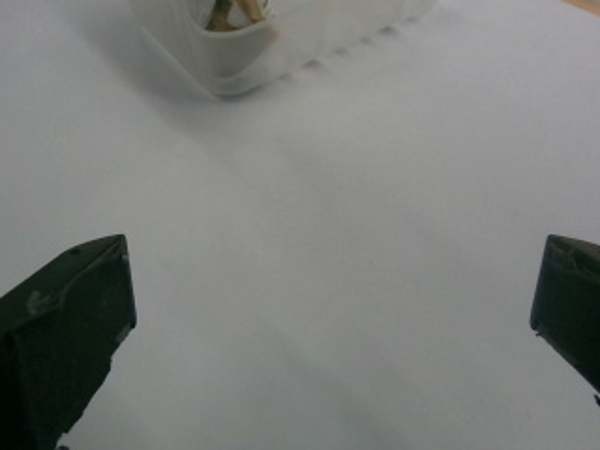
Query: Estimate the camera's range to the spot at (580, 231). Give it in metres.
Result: 0.215 m
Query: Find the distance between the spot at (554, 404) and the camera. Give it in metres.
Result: 0.168 m
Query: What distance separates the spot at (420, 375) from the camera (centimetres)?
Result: 17.2 cm
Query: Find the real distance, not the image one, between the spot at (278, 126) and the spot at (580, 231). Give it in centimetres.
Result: 17.6 cm
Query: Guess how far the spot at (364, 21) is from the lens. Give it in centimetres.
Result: 27.8 cm
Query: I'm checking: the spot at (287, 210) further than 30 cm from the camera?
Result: no
